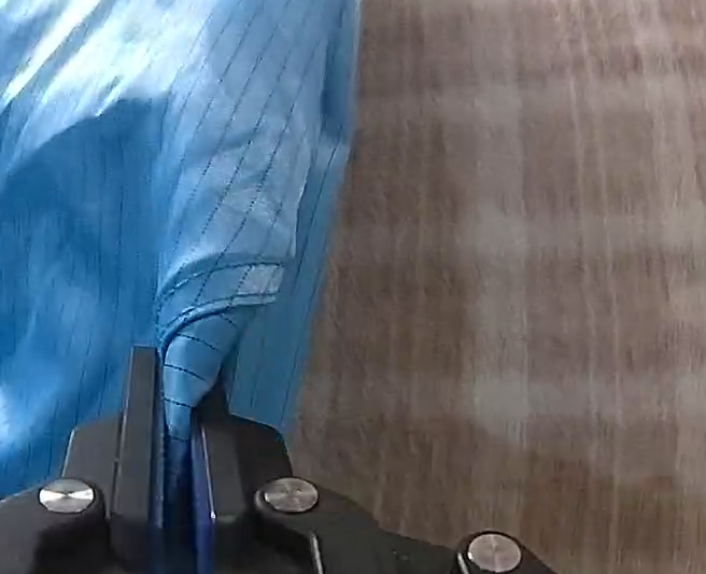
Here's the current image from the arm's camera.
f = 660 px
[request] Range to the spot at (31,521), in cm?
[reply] about 7.2 cm
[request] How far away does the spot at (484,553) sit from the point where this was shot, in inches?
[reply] about 3.2 in
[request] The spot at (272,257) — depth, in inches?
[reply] about 4.7 in
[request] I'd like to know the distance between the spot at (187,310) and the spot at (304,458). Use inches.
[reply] about 2.4 in
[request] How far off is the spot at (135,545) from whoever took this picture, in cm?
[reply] about 7.8 cm
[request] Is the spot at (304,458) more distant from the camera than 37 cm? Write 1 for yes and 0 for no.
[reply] 0
